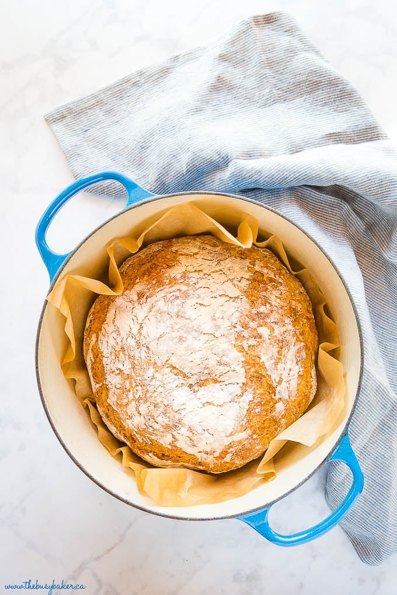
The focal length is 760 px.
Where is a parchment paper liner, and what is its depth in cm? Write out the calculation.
Position in the image: (180, 478)
Endpoints: (114, 240), (275, 471)
Size in the image = sqrt((275 - 114)^2 + (471 - 240)^2) = 282 px
Real size: about 24.1 cm
Depth = focal length * real size / size in the image = 760 * 24.1 / 282 = 65.0 cm
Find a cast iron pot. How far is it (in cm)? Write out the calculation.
Position in the image: (77, 418)
Endpoints: (56, 198), (333, 525)
Size in the image = sqrt((333 - 56)^2 + (525 - 198)^2) = 429 px
Real size: about 34.6 cm
Depth = focal length * real size / size in the image = 760 * 34.6 / 429 = 61.3 cm
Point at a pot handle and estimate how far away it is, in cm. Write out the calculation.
Position in the image: (327, 522)
Endpoints: (269, 540), (361, 469)
Size in the image = sqrt((361 - 269)^2 + (540 - 469)^2) = 116 px
Real size: about 9.2 cm
Depth = focal length * real size / size in the image = 760 * 9.2 / 116 = 60.3 cm
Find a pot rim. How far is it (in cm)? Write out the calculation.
Position in the image: (118, 495)
Endpoints: (168, 195), (230, 516)
Size in the image = sqrt((230 - 168)^2 + (516 - 195)^2) = 327 px
Real size: about 25.3 cm
Depth = focal length * real size / size in the image = 760 * 25.3 / 327 = 58.8 cm
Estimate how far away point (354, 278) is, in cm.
68.5
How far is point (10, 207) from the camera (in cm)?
73.8
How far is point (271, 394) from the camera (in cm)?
63.5
